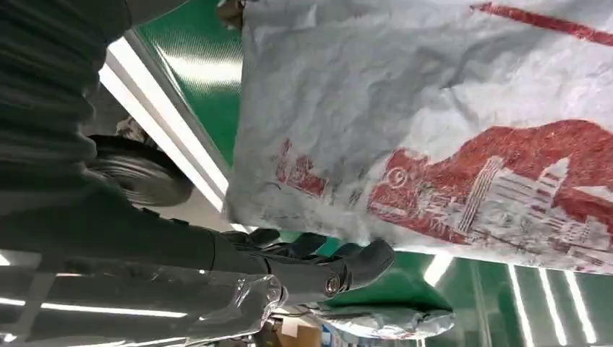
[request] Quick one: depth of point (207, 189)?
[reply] 31.7cm
